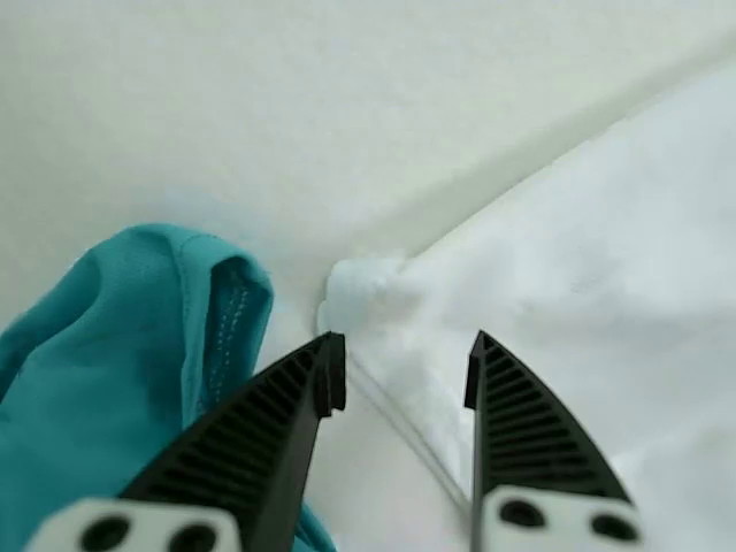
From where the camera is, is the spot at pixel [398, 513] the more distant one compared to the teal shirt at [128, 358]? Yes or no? yes
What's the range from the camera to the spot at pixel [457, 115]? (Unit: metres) 0.14 m
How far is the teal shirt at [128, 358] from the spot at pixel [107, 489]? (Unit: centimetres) 4 cm
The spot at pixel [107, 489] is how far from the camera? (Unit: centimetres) 14 cm
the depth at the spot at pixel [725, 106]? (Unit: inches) 5 in
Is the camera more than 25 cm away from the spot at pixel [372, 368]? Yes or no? no
